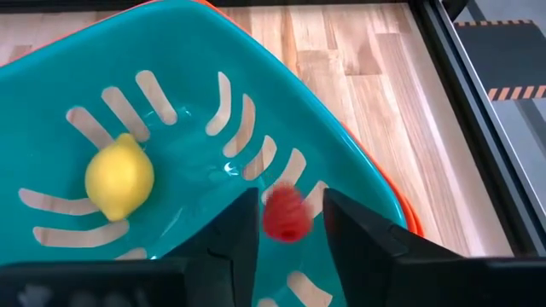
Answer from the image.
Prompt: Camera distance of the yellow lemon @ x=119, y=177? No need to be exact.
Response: Somewhere near 18 cm.

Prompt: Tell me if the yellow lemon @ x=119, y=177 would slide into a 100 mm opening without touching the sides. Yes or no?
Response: Yes.

